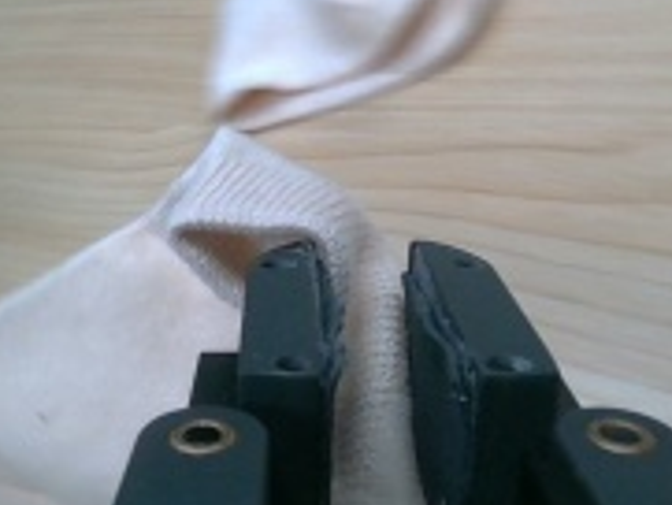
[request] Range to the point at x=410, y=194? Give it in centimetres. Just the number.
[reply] 21.3
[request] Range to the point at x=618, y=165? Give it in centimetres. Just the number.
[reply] 19.0
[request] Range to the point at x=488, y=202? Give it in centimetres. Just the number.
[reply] 20.1
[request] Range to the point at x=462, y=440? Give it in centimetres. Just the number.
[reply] 7.8
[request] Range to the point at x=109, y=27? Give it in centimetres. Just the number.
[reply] 35.0
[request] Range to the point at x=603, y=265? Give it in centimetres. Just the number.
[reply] 17.7
